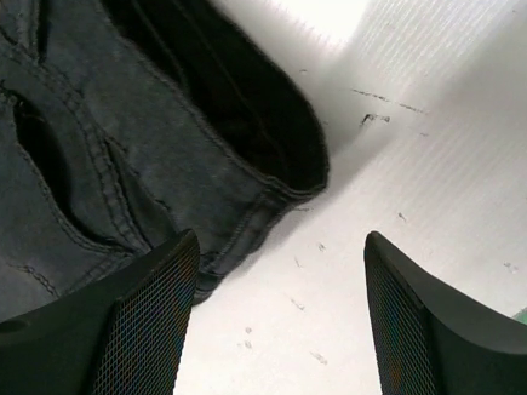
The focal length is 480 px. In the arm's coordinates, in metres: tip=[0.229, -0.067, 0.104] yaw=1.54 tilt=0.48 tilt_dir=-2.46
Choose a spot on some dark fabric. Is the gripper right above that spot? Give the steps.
Dark fabric: at (120, 120)
Going straight down, the gripper lands at: (351, 125)
Error right in the picture ≈ -0.084 m
Error up in the picture ≈ 0.013 m
Picture right, in the arm's axes = (cos(yaw), sin(yaw)) = (cos(1.54), sin(1.54)) = (0.031, 1.000)
Picture up, in the arm's axes = (-sin(yaw), cos(yaw)) = (-1.000, 0.031)
Move = error right × picture right + error up × picture up = -0.084 × (0.031, 1.000) + 0.013 × (-1.000, 0.031) = (-0.016, -0.084) m
Goal = tip + move = (0.229, -0.067) + (-0.016, -0.084) = (0.213, -0.151) m
Distance to move = √((-0.016)² + (-0.084)²) = 0.086 m
Lined up (within 0.02 m)? 0.086 ≥ 0.02, so no
